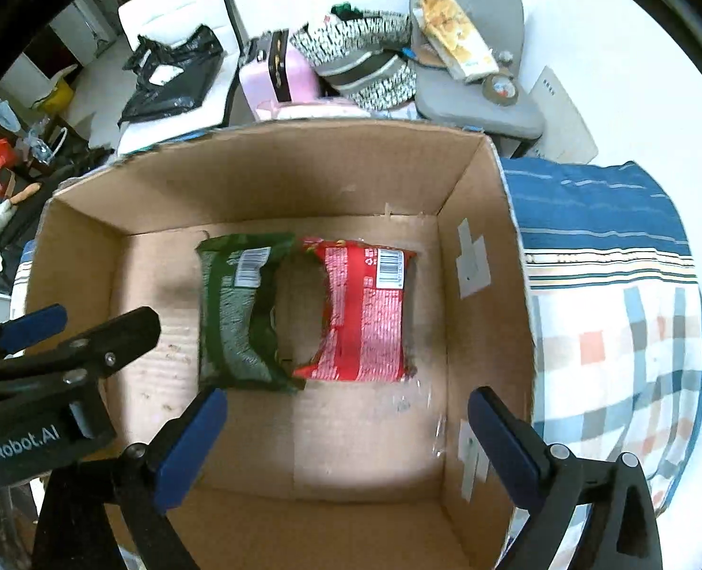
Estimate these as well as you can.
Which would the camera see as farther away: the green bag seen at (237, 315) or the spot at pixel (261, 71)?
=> the spot at pixel (261, 71)
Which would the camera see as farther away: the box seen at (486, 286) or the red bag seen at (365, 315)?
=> the red bag
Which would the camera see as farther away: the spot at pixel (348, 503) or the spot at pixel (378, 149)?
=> the spot at pixel (348, 503)
